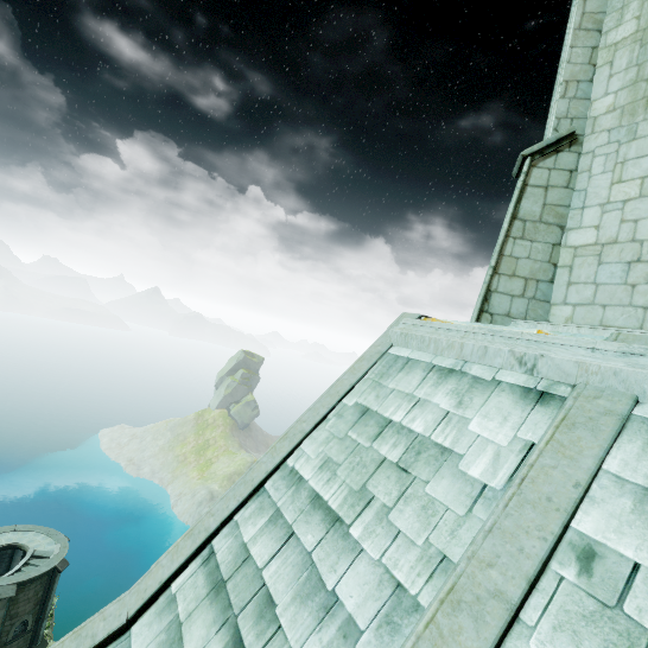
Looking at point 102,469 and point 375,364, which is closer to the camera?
point 375,364

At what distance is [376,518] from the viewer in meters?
4.39

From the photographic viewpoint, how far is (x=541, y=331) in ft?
16.7

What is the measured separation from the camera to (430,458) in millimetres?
4566

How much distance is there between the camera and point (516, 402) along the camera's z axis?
4407 mm

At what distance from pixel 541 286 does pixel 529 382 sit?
298cm

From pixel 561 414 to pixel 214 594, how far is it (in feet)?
15.5

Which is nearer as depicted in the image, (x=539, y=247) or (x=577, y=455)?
(x=577, y=455)

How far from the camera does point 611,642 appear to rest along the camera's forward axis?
2510 mm

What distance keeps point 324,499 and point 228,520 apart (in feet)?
5.90

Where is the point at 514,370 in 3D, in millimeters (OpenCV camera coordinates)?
(2467, 598, 4788)

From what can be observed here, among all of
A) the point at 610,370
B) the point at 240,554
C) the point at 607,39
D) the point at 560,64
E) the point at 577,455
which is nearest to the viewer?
the point at 577,455

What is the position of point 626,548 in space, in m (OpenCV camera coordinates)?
(2.29, 1.69, 2.81)

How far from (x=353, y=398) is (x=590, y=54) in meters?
7.89

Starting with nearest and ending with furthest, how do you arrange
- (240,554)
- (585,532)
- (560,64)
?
(585,532) < (240,554) < (560,64)

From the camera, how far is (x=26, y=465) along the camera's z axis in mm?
77208

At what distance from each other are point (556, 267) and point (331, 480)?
17.5ft

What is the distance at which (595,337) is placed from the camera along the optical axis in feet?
14.7

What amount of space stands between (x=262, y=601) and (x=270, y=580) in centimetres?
21

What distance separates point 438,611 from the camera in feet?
10.6

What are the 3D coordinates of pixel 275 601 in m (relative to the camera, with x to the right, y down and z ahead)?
(-0.51, 3.07, 4.38)

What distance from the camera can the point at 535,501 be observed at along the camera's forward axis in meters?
3.41
